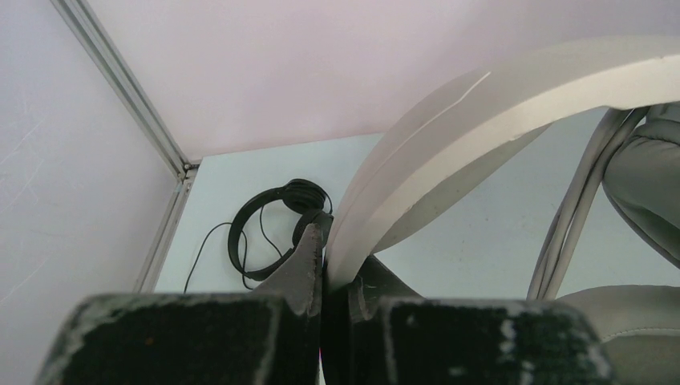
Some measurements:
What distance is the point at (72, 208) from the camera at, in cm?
48.9 cm
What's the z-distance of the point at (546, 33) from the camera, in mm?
574 mm
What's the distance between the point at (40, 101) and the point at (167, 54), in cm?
20.1 cm
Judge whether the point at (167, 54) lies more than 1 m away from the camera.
No
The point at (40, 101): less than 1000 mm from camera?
Yes
